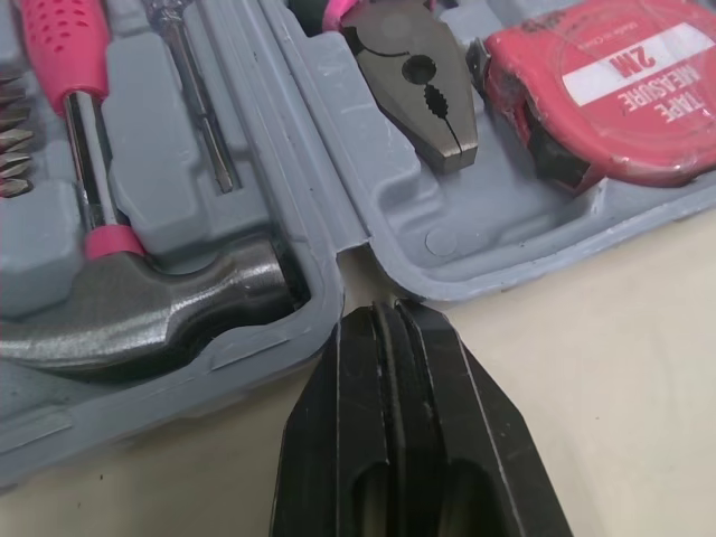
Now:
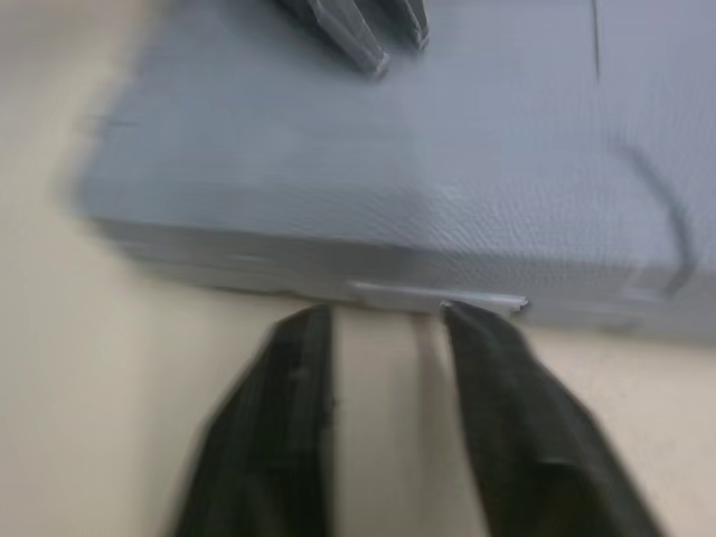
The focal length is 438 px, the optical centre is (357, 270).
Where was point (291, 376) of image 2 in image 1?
on the gripper
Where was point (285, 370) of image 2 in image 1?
on the gripper
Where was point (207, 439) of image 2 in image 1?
on the gripper
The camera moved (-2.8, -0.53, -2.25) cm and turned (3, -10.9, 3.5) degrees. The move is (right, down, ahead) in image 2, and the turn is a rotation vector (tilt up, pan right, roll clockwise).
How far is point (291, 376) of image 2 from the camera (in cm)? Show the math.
Same point in image 1: it moves with the camera, so can't triangulate
Estimated depth ≈ 6.7 cm
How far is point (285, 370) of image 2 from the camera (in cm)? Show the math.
Same point in image 1: it moves with the camera, so can't triangulate
Estimated depth ≈ 6.9 cm
